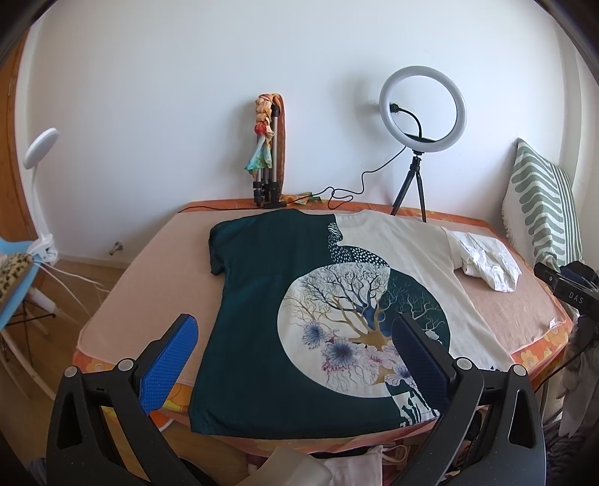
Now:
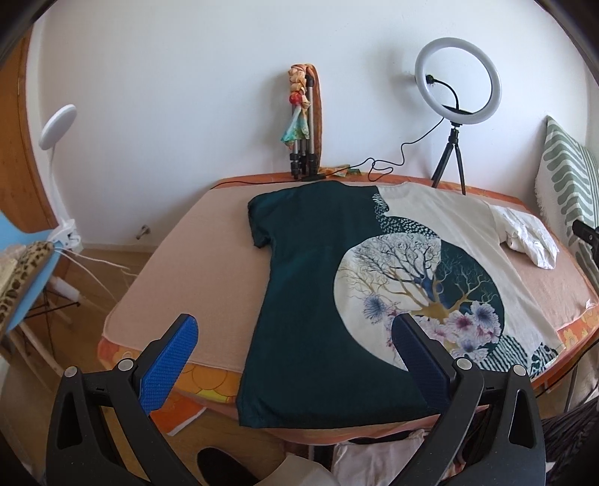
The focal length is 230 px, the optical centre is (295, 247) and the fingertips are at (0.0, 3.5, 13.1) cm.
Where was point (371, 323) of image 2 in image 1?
[309, 348]
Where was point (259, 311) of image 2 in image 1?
[210, 334]
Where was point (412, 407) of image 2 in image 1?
[344, 425]
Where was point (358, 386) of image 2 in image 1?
[293, 404]
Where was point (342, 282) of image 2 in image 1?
[285, 310]
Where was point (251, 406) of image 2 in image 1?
[201, 415]
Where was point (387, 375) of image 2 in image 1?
[320, 396]
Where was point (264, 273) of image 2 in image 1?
[216, 300]
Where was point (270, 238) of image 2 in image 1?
[225, 267]
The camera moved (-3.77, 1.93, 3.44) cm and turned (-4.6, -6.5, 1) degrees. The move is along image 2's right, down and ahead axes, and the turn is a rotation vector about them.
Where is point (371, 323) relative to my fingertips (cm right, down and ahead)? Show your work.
Match in image 1: (309, 348)
Lens distortion: too large to triangulate
Estimated depth: about 25.3 cm
Right of the camera: about 9.1 cm
Down from the camera: about 9.0 cm
Offset = (right, down, depth) - fingertips = (9.1, 9.0, 25.3) - (0.0, 3.5, 13.1) = (9.1, 5.5, 12.2) cm
Is that point where the fingertips would close? no
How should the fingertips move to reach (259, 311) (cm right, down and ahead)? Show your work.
Match in image 1: (210, 334)
Lens distortion: too large to triangulate
Estimated depth: about 28.7 cm
Right of the camera: about -4.7 cm
Down from the camera: about 8.2 cm
Offset = (right, down, depth) - fingertips = (-4.7, 8.2, 28.7) - (0.0, 3.5, 13.1) = (-4.7, 4.7, 15.6) cm
Is that point where the fingertips would close? no
